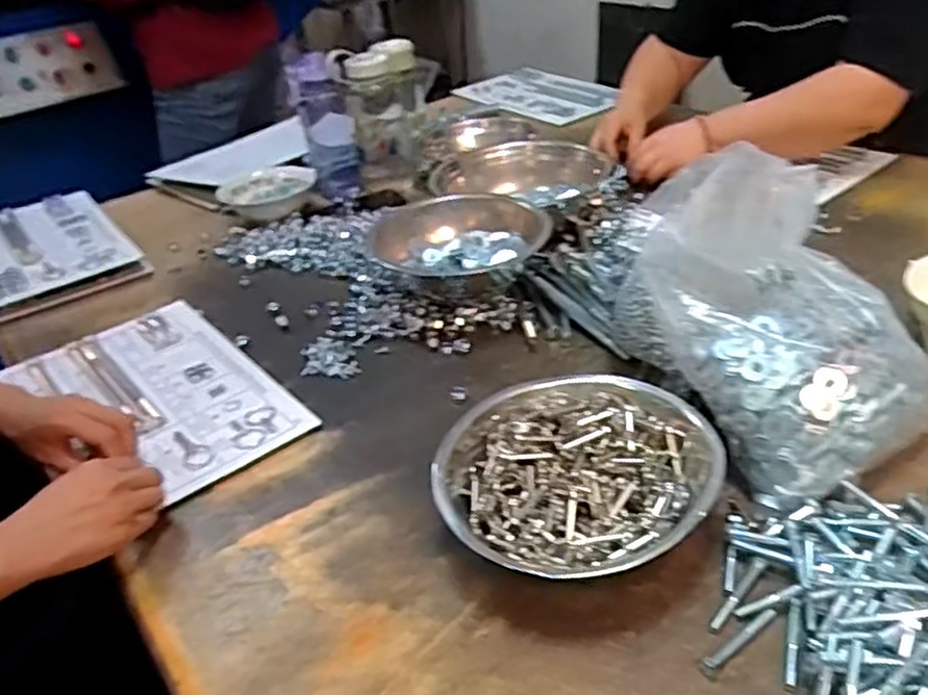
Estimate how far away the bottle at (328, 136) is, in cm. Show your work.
Edges: (304, 53), (350, 203)
Physical size ≈ 25.3 cm
Apparent size = sqrt((350 - 304)^2 + (203 - 53)^2) = 157 px
Focal length ≈ 730 px
Distance from the camera = focal length * physical size / apparent size = 730 * 25.3 / 157 = 117.6 cm
